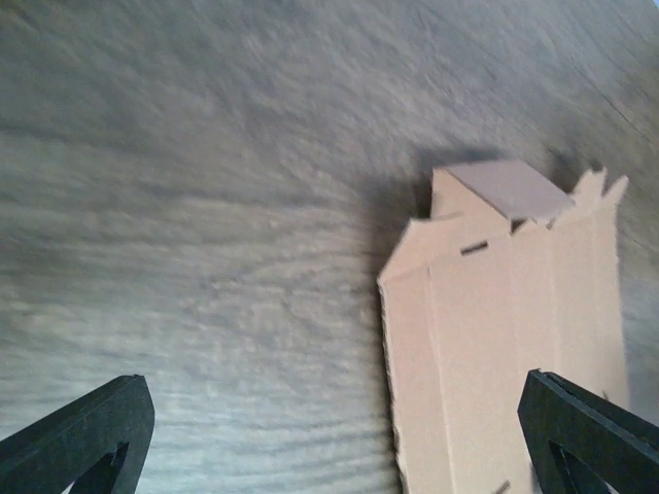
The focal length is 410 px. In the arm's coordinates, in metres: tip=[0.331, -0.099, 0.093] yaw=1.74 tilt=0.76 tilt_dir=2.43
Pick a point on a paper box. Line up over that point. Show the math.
Paper box: pixel (499, 285)
Going straight down, the gripper lands at: (213, 340)
Offset right in the picture ≈ 0.205 m
Offset up in the picture ≈ 0.014 m
Picture right, in the arm's axes = (cos(yaw), sin(yaw)) = (cos(1.74), sin(1.74)) = (-0.168, 0.986)
Picture up, in the arm's axes = (-sin(yaw), cos(yaw)) = (-0.986, -0.168)
Move = offset right × picture right + offset up × picture up = 0.205 × (-0.168, 0.986) + 0.014 × (-0.986, -0.168) = (-0.048, 0.200) m
New position = tip + move = (0.331, -0.099) + (-0.048, 0.200) = (0.283, 0.101) m
Distance to move = √((-0.048)² + 0.200²) = 0.206 m
Lined up before moving (within 0.02 m)? 0.206 ≥ 0.02, so no
